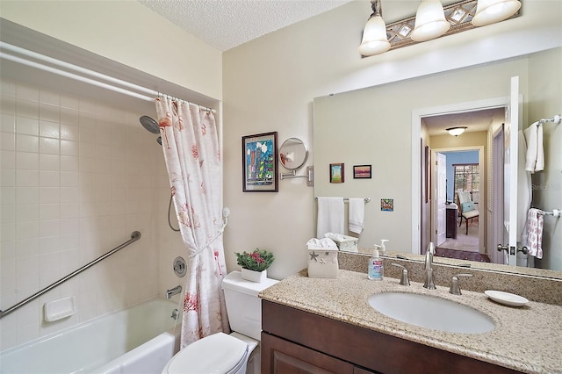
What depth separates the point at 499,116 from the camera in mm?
1155

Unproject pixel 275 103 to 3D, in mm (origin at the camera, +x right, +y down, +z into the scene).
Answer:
(-41, -603, 1801)

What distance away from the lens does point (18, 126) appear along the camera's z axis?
1.62m

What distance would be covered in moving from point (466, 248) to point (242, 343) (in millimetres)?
1260

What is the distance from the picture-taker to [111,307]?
2.07 metres

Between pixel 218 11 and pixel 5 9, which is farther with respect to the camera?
pixel 218 11

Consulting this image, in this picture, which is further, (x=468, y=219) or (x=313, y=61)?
(x=313, y=61)

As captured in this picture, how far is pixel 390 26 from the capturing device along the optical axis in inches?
54.1

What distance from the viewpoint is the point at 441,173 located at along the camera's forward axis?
1.31 m

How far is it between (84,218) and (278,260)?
1536 mm

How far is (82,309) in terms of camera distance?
6.21 ft

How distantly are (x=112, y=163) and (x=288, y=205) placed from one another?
5.11 feet

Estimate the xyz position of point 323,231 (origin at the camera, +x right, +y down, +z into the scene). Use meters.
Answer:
(0.27, 0.28, 1.59)

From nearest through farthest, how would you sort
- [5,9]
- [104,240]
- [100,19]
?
[5,9]
[100,19]
[104,240]

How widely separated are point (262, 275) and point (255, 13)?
169 cm

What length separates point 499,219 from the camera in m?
1.19

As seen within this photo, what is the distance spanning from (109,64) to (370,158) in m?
1.60

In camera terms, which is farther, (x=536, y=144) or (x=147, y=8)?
(x=147, y=8)

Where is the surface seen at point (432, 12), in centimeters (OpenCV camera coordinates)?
(71, -81, 117)

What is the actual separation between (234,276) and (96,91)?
1643 mm

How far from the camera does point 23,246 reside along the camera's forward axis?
1.65 meters

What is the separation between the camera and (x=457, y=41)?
123 centimetres

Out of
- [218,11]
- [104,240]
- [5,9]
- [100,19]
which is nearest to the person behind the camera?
[5,9]
